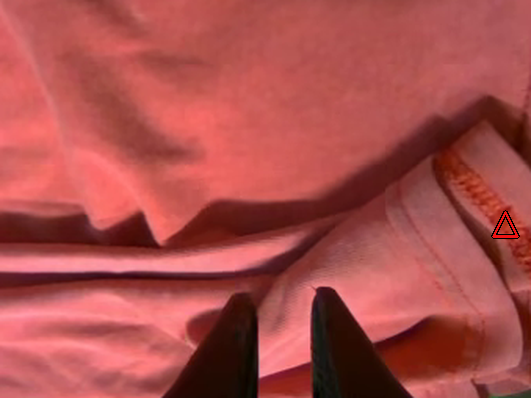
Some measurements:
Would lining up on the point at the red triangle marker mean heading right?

Yep

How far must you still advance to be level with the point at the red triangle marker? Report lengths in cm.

5.0

